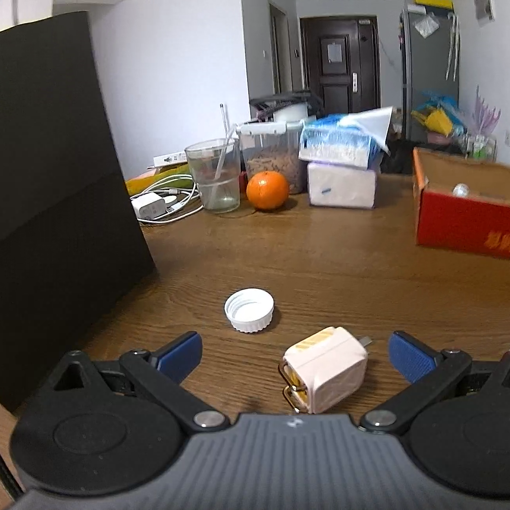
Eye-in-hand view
Input: If this picture were projected onto a screen, which side would the black box located at column 51, row 204 be on for the audience in front: right or left?
Output: Left.
Input: Compared with the spot now at the image centre, does the black box located at column 51, row 204 slip out of the picture later or earlier when the camera turns right?
Output: Earlier.
